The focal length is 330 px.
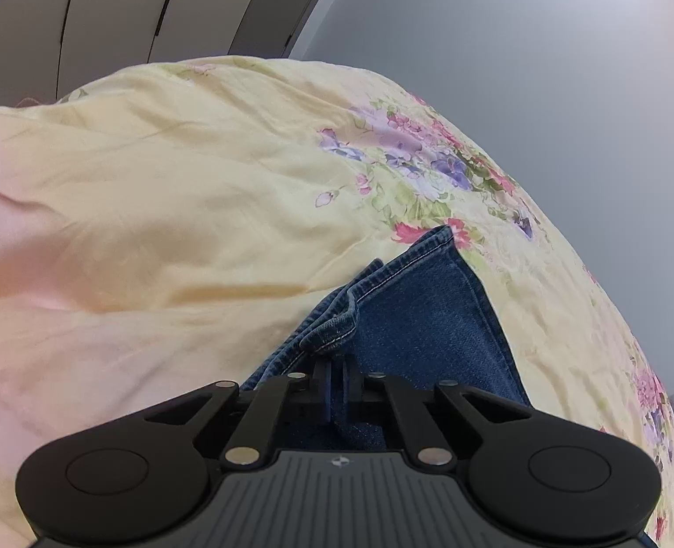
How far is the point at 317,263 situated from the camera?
24.4cm

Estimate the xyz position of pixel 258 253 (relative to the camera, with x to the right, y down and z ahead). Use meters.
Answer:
(-0.053, -0.014, 0.218)

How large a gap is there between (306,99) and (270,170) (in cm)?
15.1

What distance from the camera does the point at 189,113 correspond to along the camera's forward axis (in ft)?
0.788

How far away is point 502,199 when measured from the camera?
1.819ft

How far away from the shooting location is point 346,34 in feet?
6.522

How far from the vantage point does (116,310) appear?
0.486 ft

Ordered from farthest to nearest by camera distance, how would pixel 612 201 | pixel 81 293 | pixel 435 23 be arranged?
1. pixel 435 23
2. pixel 612 201
3. pixel 81 293

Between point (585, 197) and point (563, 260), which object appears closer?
point (563, 260)

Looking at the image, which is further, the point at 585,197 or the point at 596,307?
the point at 585,197

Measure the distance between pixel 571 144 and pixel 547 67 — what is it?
0.466 metres

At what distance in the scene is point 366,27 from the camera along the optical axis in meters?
1.867

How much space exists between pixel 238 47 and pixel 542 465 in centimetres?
248.5

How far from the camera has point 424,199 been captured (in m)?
0.387

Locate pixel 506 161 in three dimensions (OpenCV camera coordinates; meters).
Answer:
(0.982, -0.655, 1.640)

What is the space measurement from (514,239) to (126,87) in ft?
1.774

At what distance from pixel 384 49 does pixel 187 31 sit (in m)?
1.376

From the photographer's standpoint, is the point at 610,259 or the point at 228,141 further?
the point at 610,259

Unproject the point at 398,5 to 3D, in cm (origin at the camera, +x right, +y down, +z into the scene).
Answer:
(41.5, -184.2, 165.4)

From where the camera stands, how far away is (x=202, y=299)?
184 millimetres

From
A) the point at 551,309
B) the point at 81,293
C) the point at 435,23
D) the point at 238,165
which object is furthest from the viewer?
the point at 435,23

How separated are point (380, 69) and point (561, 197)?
1.443m

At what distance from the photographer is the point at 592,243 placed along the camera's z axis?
1432mm
